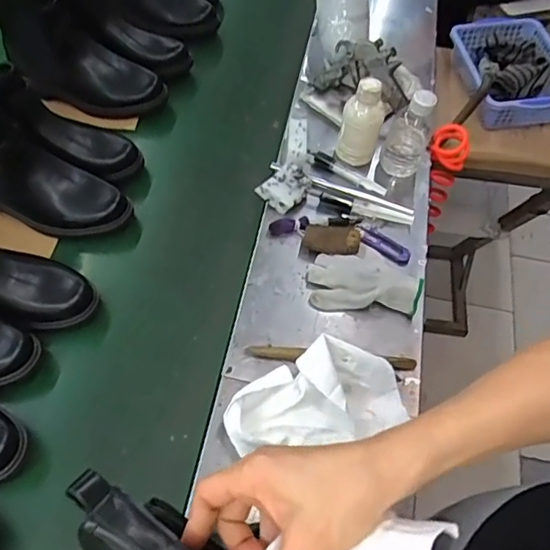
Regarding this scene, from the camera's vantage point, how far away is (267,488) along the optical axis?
11.99 inches

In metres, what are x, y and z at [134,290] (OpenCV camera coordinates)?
(-0.193, 0.021, 0.733)

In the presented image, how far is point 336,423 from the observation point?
590mm

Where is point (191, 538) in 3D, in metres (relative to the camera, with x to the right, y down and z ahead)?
(-0.050, 0.156, 0.323)

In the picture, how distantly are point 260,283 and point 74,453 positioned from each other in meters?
0.302

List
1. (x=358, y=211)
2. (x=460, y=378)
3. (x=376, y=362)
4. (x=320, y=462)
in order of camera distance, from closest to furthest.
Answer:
(x=320, y=462) < (x=376, y=362) < (x=358, y=211) < (x=460, y=378)

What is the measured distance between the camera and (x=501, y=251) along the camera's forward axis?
1679 millimetres

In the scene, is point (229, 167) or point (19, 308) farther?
point (229, 167)

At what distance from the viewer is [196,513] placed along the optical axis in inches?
12.81

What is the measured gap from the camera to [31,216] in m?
0.759

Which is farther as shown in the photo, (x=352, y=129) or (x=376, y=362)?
(x=352, y=129)

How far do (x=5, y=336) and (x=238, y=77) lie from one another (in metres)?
0.572

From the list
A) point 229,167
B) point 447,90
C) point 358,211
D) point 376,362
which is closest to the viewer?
point 376,362

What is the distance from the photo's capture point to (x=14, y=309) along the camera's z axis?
2.130 feet

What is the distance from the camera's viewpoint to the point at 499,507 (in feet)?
1.593

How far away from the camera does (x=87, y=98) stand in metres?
0.887

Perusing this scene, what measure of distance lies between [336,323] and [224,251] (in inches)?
7.49

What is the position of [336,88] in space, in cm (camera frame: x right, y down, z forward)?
(10.0, -30.2, 86.7)

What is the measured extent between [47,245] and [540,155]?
83.1 cm

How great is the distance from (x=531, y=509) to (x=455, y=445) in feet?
0.720

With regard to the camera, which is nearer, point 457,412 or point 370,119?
point 457,412

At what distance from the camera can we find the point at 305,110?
864 millimetres

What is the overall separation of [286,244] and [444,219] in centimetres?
74.5
